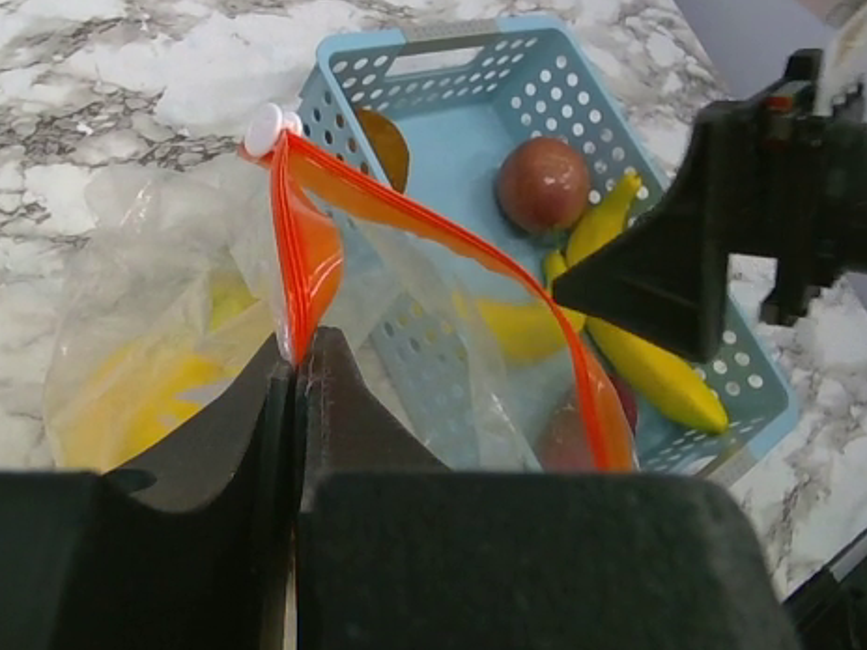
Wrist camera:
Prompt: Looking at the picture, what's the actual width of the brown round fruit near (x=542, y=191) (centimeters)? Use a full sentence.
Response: To grasp the brown round fruit near (x=542, y=191), the gripper must open about 5.8 centimeters.

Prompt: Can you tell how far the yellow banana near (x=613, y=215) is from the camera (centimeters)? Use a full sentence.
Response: The camera sees the yellow banana near (x=613, y=215) at a depth of 46.7 centimeters.

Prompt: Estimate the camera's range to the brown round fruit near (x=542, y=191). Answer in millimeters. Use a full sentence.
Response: The range from the camera to the brown round fruit near (x=542, y=191) is 464 millimeters.

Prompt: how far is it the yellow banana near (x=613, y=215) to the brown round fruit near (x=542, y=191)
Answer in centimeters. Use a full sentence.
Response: The brown round fruit near (x=542, y=191) lies at a distance from the yellow banana near (x=613, y=215) of about 4.9 centimeters.

